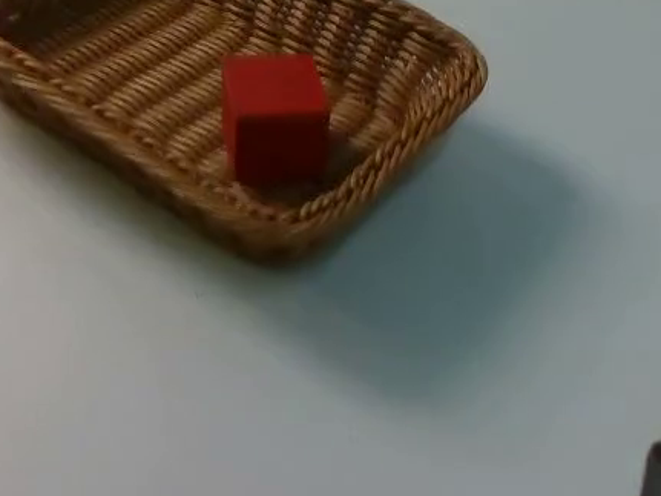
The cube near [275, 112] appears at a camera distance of 494 mm.
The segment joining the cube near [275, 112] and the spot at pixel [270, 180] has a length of 48 mm.
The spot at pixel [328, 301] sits 493 mm from the camera.
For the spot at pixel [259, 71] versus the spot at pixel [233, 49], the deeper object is the spot at pixel [233, 49].
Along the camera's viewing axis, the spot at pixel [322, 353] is 470 mm out.
